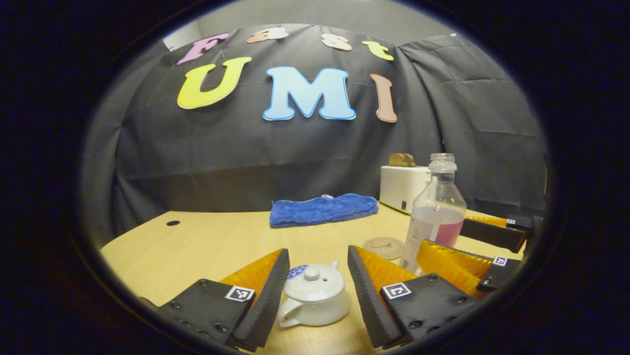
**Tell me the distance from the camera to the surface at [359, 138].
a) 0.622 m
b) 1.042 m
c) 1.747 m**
a) 0.622 m

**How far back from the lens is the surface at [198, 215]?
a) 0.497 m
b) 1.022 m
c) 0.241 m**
a) 0.497 m

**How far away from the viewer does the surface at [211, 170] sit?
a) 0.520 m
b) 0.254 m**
a) 0.520 m

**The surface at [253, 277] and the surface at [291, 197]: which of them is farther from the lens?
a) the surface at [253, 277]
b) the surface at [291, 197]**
b) the surface at [291, 197]

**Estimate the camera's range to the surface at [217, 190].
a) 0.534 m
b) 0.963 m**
a) 0.534 m

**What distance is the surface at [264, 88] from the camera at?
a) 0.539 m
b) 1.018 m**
a) 0.539 m

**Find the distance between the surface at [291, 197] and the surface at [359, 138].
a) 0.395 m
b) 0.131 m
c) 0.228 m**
a) 0.395 m

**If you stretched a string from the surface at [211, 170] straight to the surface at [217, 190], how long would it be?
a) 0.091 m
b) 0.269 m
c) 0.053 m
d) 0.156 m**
a) 0.091 m

